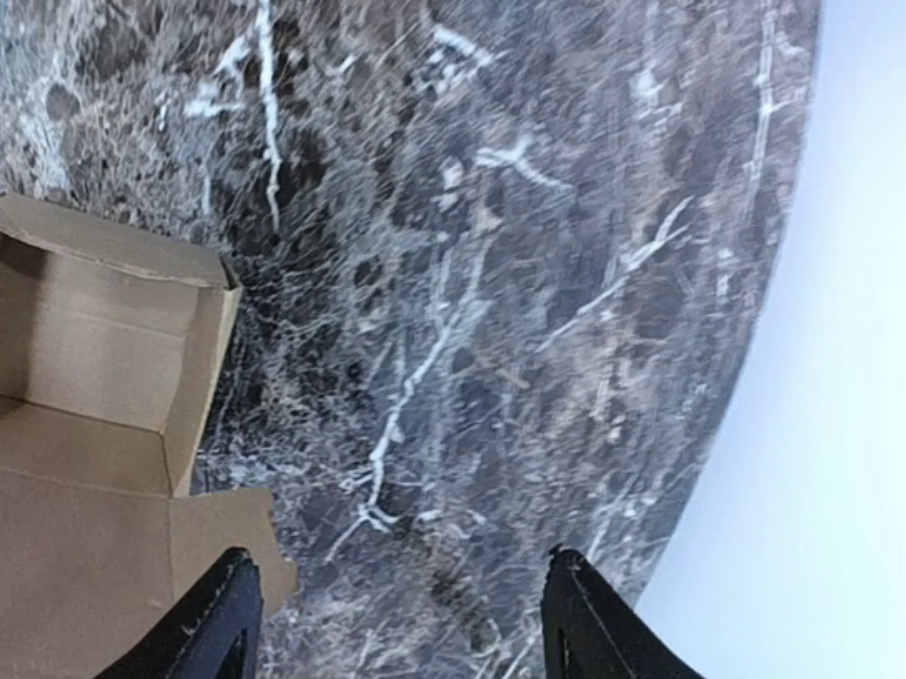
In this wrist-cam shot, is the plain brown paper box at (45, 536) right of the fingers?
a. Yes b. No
b
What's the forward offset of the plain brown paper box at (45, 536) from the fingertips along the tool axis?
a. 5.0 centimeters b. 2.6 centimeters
a
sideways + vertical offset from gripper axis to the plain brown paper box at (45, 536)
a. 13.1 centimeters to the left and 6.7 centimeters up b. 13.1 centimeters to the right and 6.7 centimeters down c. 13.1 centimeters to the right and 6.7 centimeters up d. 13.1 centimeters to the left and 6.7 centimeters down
d
